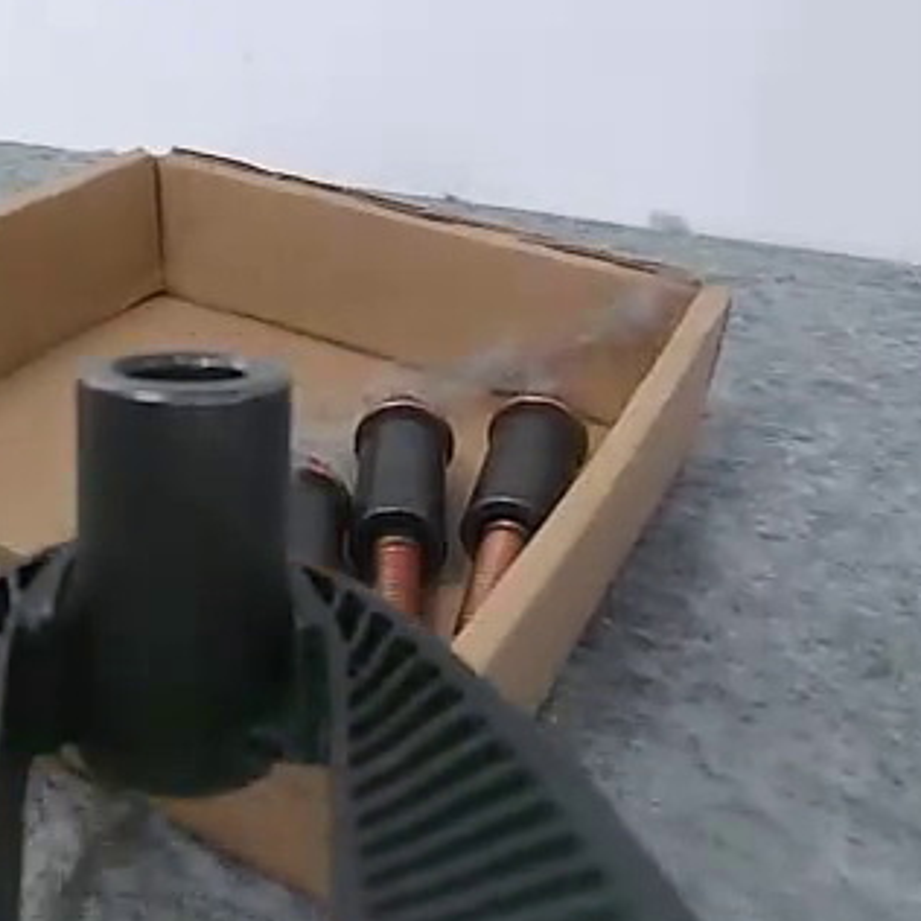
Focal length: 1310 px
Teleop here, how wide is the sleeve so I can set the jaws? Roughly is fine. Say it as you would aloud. two centimetres
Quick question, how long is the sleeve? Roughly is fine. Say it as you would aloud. four centimetres
